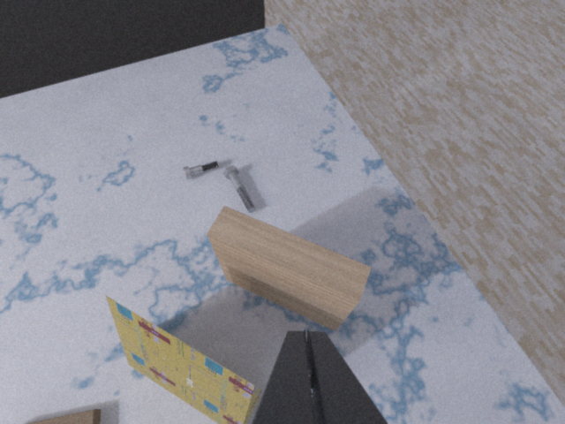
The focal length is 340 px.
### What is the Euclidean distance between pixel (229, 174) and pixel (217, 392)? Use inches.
about 9.2 inches

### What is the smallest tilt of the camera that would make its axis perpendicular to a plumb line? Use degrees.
about 61 deg

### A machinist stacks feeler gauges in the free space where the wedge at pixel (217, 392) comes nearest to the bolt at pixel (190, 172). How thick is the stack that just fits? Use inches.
about 6.5 inches

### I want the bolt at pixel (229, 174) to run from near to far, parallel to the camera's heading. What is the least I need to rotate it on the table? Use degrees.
about 29 deg

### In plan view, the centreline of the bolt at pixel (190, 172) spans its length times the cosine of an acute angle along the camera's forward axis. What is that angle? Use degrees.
about 68 deg

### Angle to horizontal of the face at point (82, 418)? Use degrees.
about 0 deg

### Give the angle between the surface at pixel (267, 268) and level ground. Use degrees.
about 90 deg

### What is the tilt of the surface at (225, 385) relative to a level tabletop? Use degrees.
about 71 deg

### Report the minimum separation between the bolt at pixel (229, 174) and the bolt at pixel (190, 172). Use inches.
about 0.4 inches

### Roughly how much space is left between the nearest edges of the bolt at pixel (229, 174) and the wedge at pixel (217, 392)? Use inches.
about 5.7 inches

